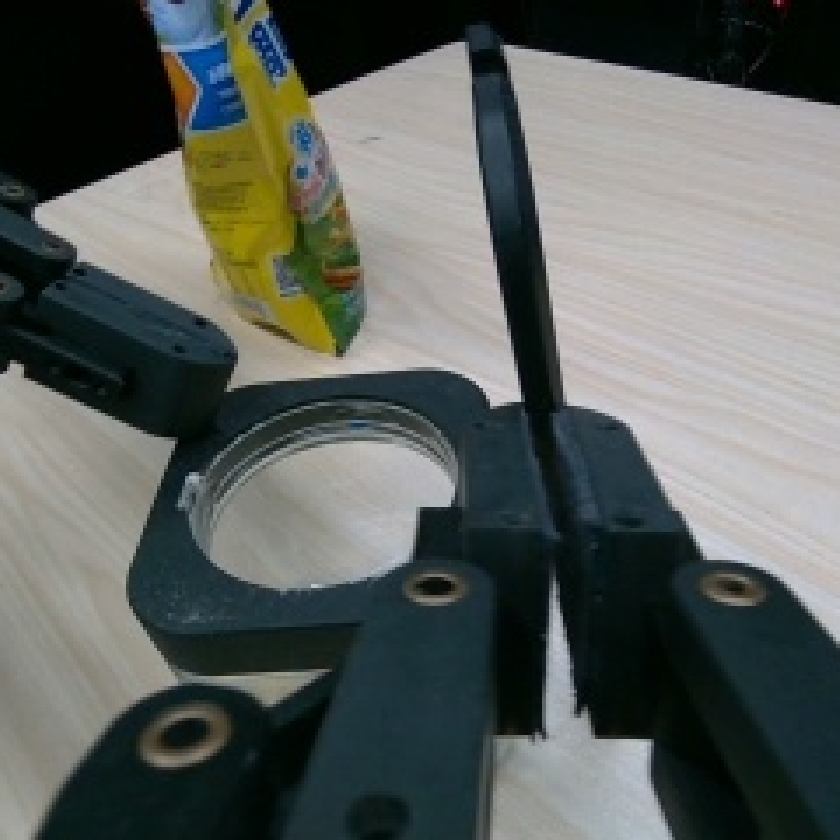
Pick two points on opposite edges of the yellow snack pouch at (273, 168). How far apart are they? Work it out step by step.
True size: about 5.7 cm
Endpoints: (189, 194), (327, 153)
Size in pixels = sqrt((327 - 189)^2 + (194 - 153)^2) = 144 px
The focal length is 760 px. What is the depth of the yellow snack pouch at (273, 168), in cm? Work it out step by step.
Distance = focal length * true size / size in pixels = 760 * 5.7 / 144 = 30.1 cm
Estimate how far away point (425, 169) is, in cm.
47.8
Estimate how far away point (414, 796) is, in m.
0.048
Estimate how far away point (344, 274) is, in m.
0.332
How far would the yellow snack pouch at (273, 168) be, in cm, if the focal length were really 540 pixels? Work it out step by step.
Distance = focal length * true size / size in pixels = 540 * 5.7 / 144 = 21.4 cm
